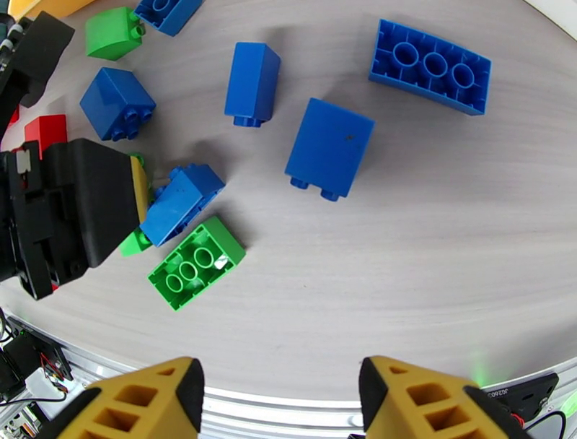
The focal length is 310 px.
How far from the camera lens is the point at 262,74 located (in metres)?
0.13

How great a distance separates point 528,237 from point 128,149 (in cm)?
27.9

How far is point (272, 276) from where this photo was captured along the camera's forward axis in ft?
0.62

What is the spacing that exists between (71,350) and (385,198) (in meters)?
0.40

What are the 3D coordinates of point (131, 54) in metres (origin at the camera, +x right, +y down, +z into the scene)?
(-0.110, -0.120, 0.167)

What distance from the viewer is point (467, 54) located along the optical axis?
0.370 feet

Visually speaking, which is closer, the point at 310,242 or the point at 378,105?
the point at 378,105

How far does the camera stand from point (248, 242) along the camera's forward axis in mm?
188

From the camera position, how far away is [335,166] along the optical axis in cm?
13.4

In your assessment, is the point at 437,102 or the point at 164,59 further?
the point at 164,59

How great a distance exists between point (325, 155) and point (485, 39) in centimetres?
12.9

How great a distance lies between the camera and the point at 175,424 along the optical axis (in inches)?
2.46

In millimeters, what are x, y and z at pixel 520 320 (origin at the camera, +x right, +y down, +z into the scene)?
(176, 73, 164)

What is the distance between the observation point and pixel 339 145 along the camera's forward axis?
0.13 m

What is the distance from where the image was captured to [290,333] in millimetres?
200

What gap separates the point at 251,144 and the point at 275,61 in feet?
0.17

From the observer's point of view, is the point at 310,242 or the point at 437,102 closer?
the point at 437,102

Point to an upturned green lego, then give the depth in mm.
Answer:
(196,271), 177 mm
